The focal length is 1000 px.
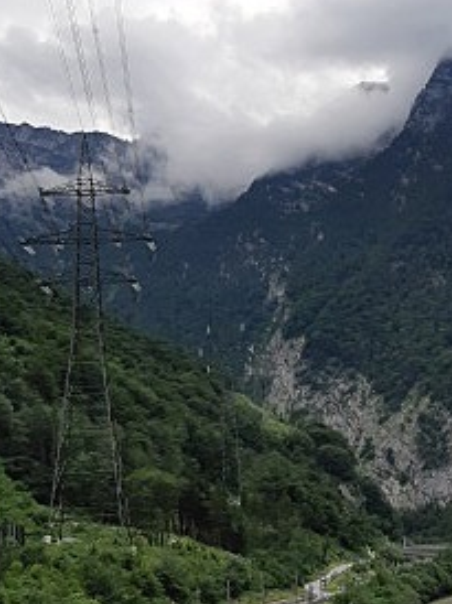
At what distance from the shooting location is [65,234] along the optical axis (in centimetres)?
5839

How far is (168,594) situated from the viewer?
78.6 m

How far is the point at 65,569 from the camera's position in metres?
56.8

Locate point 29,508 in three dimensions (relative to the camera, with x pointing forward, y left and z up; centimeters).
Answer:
(6900, 1318, -1401)

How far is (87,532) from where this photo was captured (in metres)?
76.0

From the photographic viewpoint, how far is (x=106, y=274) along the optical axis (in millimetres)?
65874

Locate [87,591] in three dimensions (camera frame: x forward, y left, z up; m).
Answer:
(60.89, 8.32, -17.51)

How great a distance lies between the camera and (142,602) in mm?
71492

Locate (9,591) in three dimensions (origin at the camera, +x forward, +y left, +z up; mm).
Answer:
(41621, 8781, -11889)

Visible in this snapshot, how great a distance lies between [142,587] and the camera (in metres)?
73.2

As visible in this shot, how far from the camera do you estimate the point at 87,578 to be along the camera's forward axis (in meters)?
61.1

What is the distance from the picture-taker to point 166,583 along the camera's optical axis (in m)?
79.1
